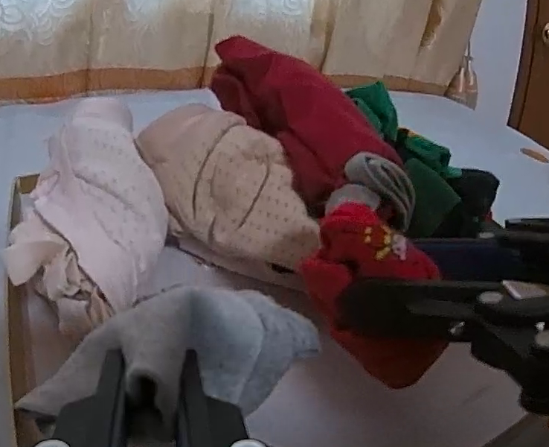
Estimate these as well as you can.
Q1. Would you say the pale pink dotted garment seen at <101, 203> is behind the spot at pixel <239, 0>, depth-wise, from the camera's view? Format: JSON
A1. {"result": false}

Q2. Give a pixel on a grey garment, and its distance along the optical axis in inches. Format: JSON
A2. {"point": [224, 337], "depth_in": 4.4}

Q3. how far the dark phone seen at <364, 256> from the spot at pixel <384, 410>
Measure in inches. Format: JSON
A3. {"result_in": null}

